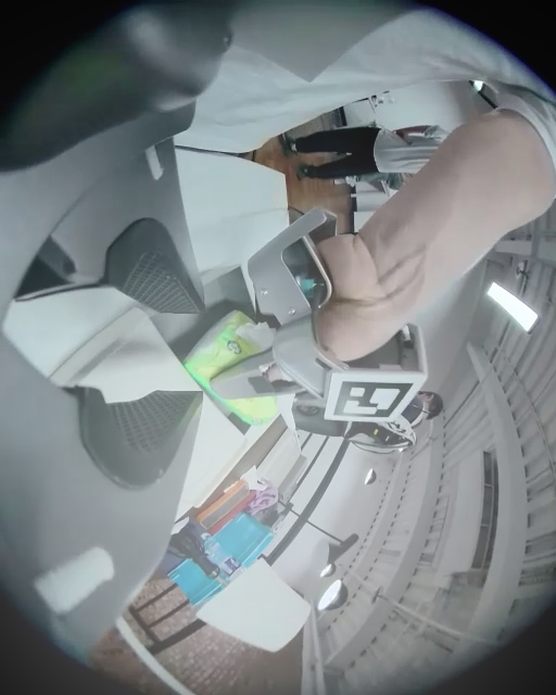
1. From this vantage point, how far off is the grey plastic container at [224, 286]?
0.224 m.
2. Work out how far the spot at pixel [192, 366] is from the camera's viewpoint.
0.157 m.
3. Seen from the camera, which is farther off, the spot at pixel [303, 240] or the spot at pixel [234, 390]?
The spot at pixel [234, 390].
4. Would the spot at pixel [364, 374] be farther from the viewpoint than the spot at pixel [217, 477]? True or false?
False.
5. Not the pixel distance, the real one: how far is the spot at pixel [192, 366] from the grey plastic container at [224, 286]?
0.129 m.
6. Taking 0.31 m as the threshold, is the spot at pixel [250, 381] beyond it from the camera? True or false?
False.
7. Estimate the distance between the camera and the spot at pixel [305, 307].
0.118 m.
